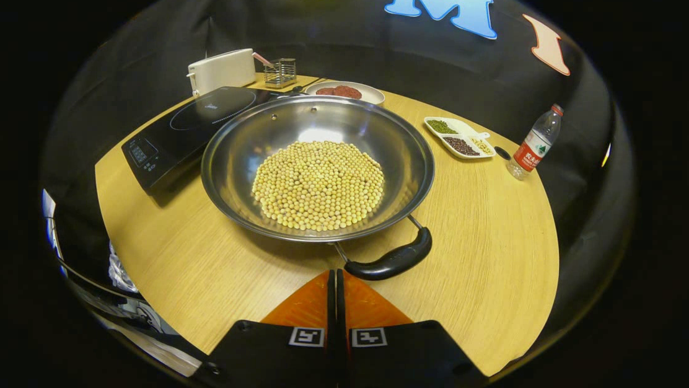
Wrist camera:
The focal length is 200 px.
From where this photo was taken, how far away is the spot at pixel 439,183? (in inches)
11.9 inches from the camera.

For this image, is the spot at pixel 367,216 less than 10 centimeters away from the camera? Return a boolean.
False

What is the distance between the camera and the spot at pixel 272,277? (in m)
Roughly 0.173 meters from the viewpoint.

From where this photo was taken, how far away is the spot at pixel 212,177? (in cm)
Close to 17.3 centimeters.

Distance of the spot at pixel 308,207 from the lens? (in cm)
I'd estimate 22.5 centimeters.

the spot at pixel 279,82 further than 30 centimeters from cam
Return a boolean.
True

